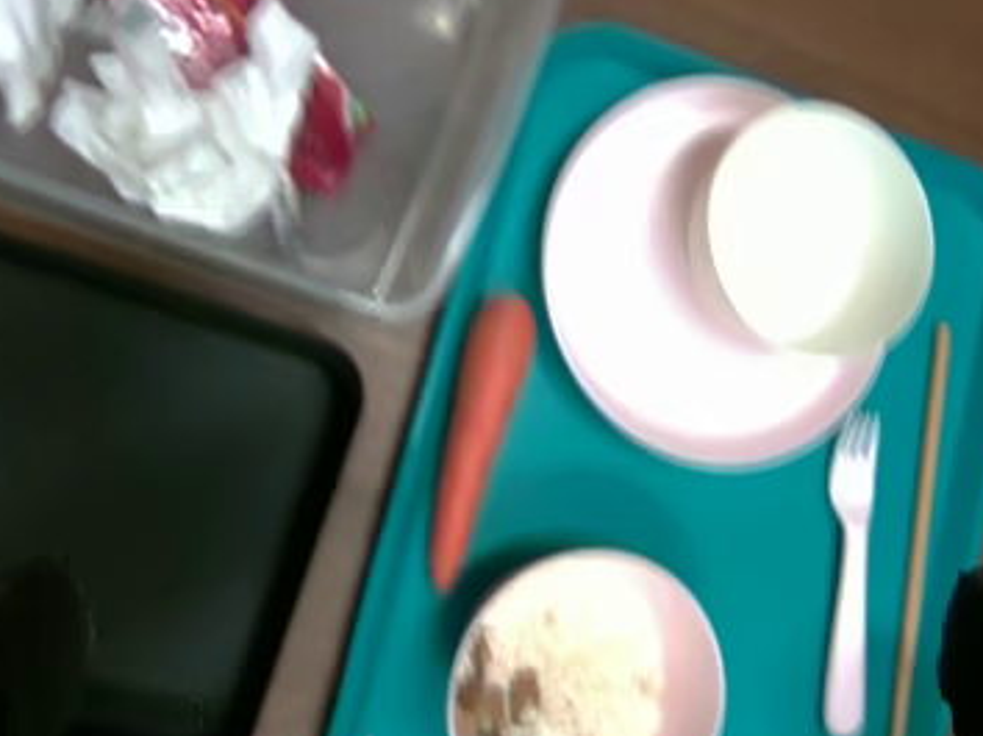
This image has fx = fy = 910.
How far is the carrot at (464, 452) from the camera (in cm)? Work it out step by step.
True size ≈ 12.1 cm
Endpoints: (430, 556), (517, 295)
Apparent size = √((517 - 430)² + (556 - 295)²) = 275 px
Depth = focal length × true size / apparent size = 910 × 12.1 / 275 = 40.0 cm
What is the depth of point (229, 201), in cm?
36.2
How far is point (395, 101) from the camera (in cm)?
41.6
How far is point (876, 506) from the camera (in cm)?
46.8
